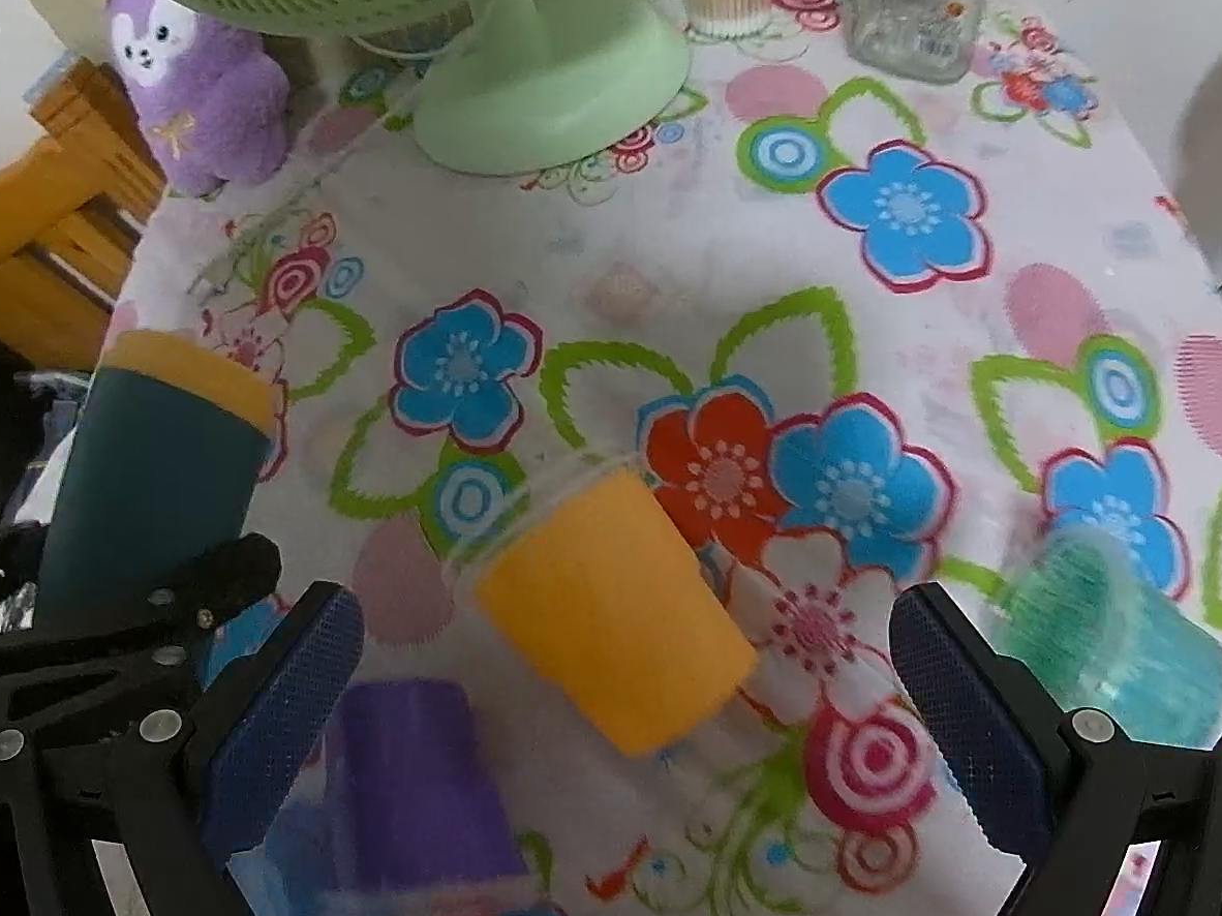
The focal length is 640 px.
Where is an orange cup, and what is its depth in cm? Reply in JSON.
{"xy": [615, 606], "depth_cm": 16.7}
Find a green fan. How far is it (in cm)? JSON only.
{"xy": [548, 82], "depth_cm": 32.4}
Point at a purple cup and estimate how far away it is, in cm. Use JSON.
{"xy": [414, 776], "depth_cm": 16.2}
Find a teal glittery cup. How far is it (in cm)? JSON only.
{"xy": [1110, 647], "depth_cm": 12.3}
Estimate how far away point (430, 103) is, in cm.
34.6
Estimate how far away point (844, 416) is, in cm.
23.8
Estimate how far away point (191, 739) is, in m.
0.061
